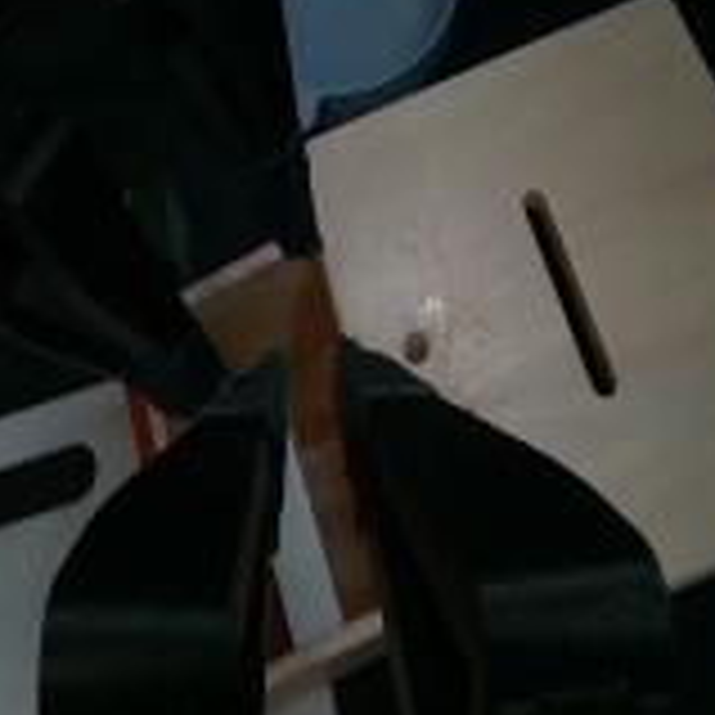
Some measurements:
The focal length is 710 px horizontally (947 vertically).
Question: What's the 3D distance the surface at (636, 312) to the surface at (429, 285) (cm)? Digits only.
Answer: 6.5

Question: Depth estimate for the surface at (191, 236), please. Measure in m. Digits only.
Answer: 0.372

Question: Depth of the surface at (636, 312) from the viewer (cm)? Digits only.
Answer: 23.6

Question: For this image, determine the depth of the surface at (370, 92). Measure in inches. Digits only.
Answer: 13.0

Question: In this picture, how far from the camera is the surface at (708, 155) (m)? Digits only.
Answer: 0.249

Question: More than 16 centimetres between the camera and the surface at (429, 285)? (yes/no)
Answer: yes

